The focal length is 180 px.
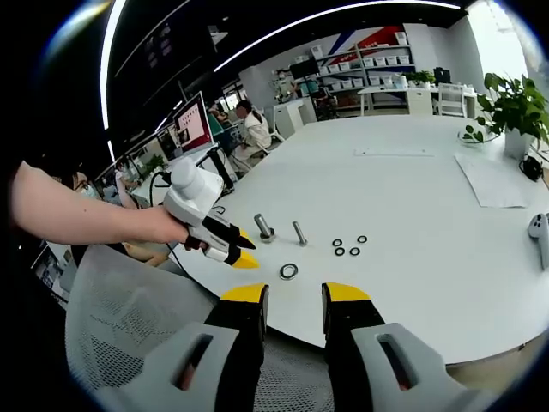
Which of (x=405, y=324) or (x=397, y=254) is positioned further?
(x=397, y=254)

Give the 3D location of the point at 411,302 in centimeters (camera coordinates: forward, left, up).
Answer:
(18.6, -18.4, -14.4)

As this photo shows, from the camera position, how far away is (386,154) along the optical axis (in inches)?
21.06

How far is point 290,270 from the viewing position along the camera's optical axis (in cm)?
32.0

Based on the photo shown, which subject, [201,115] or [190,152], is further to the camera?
[190,152]

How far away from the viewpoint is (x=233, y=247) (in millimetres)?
284

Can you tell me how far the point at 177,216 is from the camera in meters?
0.225

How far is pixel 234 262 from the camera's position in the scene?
0.278 metres

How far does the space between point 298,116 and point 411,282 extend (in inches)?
175.18

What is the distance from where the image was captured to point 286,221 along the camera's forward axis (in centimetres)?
44.5

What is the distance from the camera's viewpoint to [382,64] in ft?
12.476

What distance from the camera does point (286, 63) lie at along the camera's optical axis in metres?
5.001

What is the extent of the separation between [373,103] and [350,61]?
5.866 feet

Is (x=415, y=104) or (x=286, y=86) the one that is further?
(x=286, y=86)

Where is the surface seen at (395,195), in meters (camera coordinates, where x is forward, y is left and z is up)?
(0.374, -0.265, 0.022)

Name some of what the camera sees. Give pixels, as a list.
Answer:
- mesh chair [129,318]

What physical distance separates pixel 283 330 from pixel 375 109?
5730mm

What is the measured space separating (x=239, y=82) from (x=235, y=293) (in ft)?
24.367
